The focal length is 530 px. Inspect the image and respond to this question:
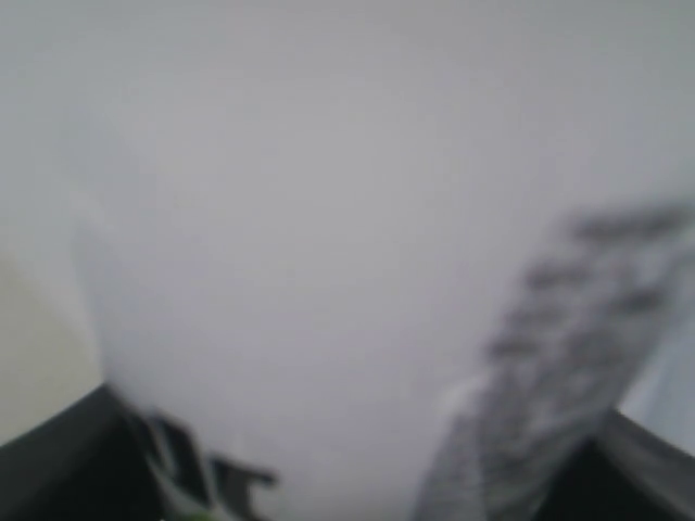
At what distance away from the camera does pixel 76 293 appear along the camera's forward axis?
0.682 feet

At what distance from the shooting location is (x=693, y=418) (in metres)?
0.140

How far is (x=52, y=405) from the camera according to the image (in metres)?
0.174

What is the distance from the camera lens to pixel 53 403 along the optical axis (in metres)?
0.175

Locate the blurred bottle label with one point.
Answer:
[326, 240]

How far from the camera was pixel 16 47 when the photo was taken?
0.299 m

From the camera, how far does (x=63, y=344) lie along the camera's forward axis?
19.1 centimetres

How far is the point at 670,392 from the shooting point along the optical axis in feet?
0.485
